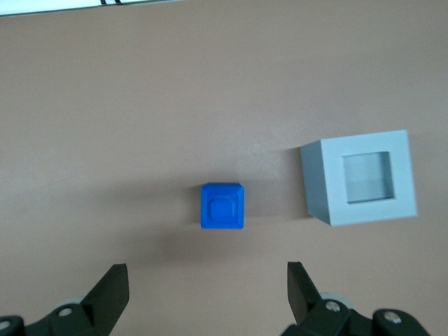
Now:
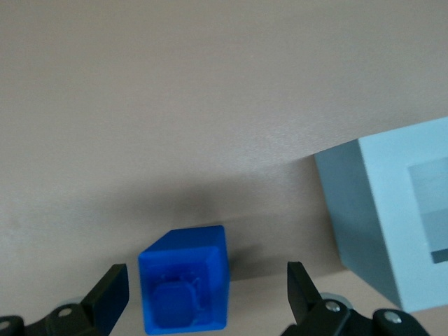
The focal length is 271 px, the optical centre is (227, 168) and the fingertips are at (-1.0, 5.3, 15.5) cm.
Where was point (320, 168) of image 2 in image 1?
[302, 154]
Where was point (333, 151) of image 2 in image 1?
[309, 145]
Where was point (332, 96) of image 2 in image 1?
[315, 113]
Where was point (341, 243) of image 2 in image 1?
[308, 199]
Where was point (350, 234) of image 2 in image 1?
[313, 194]
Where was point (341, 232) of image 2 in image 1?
[309, 192]
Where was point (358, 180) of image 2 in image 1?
[318, 162]
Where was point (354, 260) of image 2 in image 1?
[314, 207]
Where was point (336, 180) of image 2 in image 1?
[309, 161]
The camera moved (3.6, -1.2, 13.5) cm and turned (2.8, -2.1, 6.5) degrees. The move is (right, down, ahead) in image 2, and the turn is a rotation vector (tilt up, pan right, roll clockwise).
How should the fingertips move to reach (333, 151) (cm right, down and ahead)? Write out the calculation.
In image 1: (309, 145)
Lens distortion: small, but there's too little parallax to triangulate reliably
Estimated depth ≈ 17.2 cm
Right of the camera = (x − centre x) × depth ÷ focal length = (333 − 227) × 17.2 ÷ 271 = 6.7 cm
Down from the camera = (y − centre y) × depth ÷ focal length = (151 − 168) × 17.2 ÷ 271 = -1.1 cm
From the fingertips = (right, down, depth) − fingertips = (6.7, -1.1, 17.2) − (-1.0, 5.3, 15.5) = (7.7, -6.4, 1.7) cm
Between the fingers? no
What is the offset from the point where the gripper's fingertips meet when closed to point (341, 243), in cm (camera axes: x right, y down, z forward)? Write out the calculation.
In image 1: (308, 199)
Lens distortion: small
Without the rotation = (308, 199) rotated by (-2.8, 2.1, -6.5) degrees = (323, 203)
Parallax in y = 203 − 243 = -40 px
Pixels from centre = 203 − 168 = 35 px
Depth = (focal length × move down − pixels from centre × move ahead) ÷ parallax = (271 × (-1.2) − 35 × 13.5) ÷ (-40) = (-325.2 − 472.5) ÷ (-40) = -797.7 ÷ (-40) = 19.9 cm
Right of the camera ≈ 8.5 cm
Down from the camera ≈ 5.6 cm
From the fingertips = (right, down, depth) − fingertips = (8.5, 5.6, 19.9) − (-1.0, 5.3, 15.5) = (9.5, 0.3, 4.4) cm
Between the fingers? no
